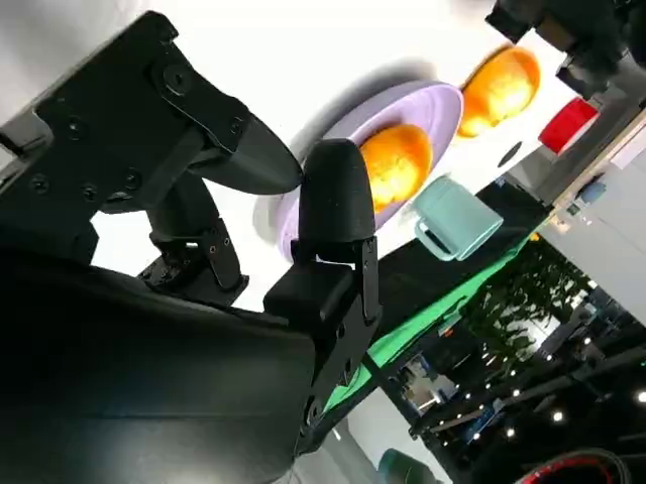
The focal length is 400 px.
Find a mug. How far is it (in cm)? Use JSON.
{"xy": [454, 214], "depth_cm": 50.3}
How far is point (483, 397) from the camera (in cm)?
426.9
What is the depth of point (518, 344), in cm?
387.5
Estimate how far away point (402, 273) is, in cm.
98.1
